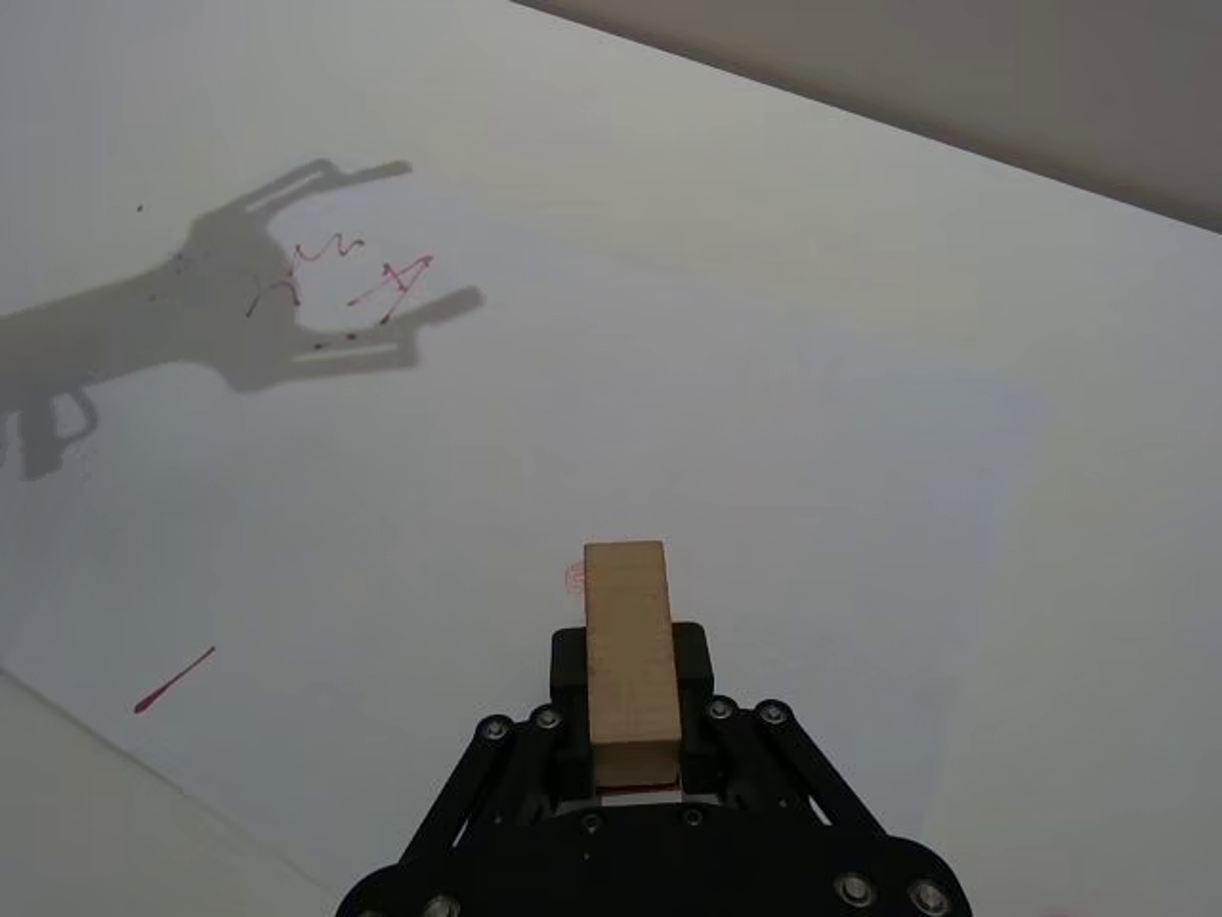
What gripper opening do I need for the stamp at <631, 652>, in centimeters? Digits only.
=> 1.8
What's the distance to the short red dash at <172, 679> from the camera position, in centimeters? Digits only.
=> 17.9
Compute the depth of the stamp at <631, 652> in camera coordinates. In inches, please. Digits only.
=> 6.0
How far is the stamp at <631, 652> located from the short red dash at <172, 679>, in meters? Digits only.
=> 0.113
